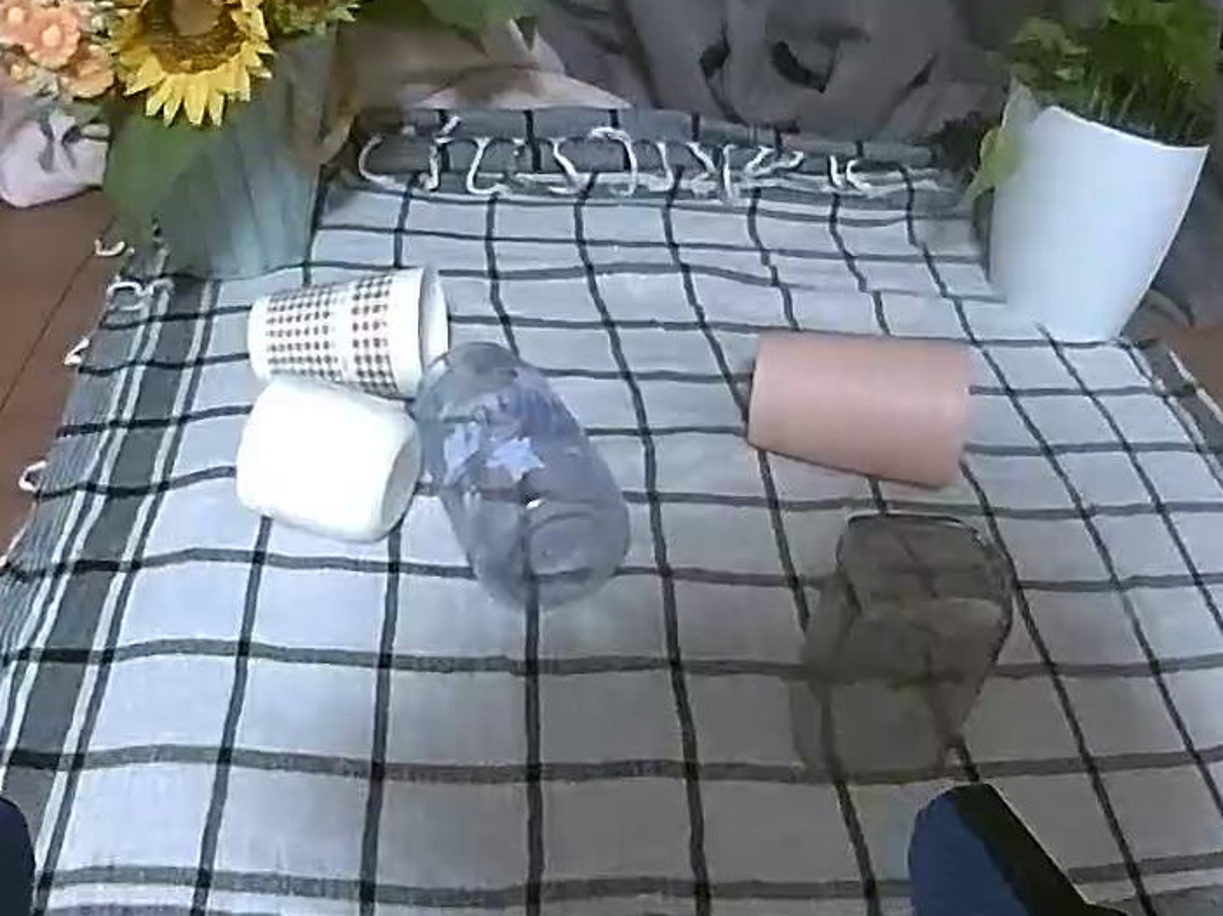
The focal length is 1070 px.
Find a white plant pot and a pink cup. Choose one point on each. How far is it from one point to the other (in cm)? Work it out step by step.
White plant pot: at (1094, 216), depth: about 57.1 cm
Pink cup: at (859, 411), depth: about 49.4 cm
Gap across the image: about 24.2 cm
Depth gap = 57.1 - 49.4 = 7.7 cm
Total distance = sqrt(gap across the image^2 + depth gap^2) = sqrt(24.2^2 + 7.7^2) = 25.4 cm
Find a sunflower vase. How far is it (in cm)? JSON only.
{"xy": [223, 181], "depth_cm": 61.9}
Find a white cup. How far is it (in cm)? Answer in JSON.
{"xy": [328, 460], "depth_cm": 46.0}
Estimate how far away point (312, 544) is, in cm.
49.0
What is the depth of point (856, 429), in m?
0.50
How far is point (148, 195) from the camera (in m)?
0.53
